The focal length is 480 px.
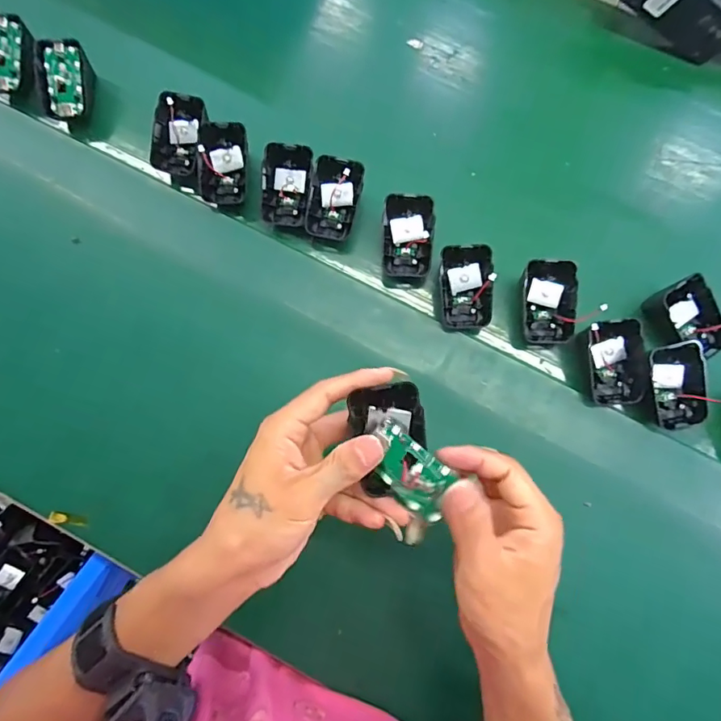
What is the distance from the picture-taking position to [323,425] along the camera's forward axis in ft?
1.051

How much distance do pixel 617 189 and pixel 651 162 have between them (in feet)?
0.130

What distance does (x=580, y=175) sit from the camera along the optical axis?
0.498 metres

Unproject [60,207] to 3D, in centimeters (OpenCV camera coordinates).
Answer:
(-27.8, -14.3, 44.5)

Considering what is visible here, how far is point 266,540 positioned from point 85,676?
0.450ft

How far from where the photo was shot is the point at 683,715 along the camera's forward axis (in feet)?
1.219

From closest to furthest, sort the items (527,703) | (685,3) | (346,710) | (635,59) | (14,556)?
(527,703) < (346,710) < (685,3) < (635,59) < (14,556)

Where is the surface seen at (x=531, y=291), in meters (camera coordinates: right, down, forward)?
(0.148, -0.059, 0.404)

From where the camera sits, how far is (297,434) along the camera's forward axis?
11.48 inches

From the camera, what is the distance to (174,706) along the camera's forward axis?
0.267 m

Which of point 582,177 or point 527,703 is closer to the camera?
point 527,703

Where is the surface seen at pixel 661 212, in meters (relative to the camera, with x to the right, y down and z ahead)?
(0.305, -0.150, 0.470)

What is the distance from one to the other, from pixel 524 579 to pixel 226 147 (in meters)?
0.417

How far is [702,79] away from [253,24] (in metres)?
0.478

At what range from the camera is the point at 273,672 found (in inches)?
14.37

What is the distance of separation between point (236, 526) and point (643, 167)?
0.504m

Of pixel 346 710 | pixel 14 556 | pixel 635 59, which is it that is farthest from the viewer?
pixel 14 556

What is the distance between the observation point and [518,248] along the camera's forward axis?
0.528 metres

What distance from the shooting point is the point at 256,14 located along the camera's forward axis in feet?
1.697

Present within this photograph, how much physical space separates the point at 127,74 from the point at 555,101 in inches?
17.81

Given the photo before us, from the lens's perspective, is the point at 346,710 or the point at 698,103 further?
the point at 698,103

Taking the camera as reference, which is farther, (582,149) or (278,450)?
(582,149)

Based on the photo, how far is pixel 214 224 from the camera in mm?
449
